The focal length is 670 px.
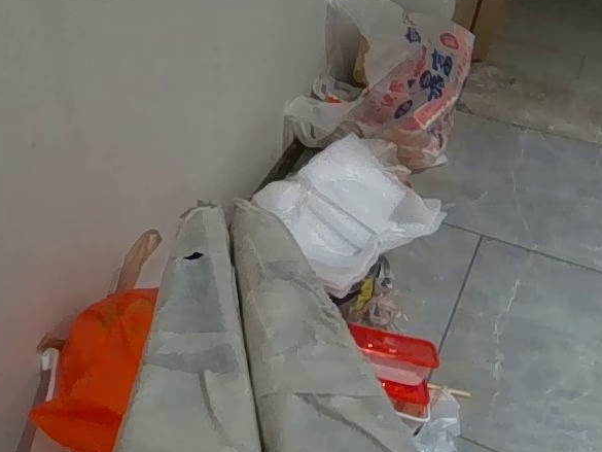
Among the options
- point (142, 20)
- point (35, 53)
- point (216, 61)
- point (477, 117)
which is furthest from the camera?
point (477, 117)

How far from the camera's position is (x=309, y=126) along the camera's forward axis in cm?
123.4

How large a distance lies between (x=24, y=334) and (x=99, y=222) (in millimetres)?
147

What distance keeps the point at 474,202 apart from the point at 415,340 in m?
0.399

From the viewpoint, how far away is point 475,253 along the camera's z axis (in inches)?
47.40

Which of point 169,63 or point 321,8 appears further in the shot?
point 321,8

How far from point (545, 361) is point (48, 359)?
721 millimetres

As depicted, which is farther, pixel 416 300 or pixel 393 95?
pixel 393 95

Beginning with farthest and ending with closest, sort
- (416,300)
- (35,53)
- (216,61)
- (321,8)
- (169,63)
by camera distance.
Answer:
(321,8) > (416,300) > (216,61) > (169,63) > (35,53)

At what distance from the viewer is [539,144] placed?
1.462 metres

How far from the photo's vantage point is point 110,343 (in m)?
0.613

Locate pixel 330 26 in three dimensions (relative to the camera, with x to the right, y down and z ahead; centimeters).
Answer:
(4.7, -36.5, 127.8)

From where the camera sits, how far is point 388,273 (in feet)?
3.676

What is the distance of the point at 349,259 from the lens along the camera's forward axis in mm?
989

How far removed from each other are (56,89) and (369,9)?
829 mm

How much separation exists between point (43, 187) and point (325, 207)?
533mm

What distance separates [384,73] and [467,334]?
468 mm

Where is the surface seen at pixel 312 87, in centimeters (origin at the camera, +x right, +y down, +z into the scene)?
(1.5, -26.4, 132.1)

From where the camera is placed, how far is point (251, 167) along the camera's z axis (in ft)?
3.741

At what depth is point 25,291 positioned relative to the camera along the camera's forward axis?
2.013 feet

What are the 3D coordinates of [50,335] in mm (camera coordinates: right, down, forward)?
(-268, 117, 680)

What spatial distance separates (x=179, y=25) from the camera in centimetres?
74.6
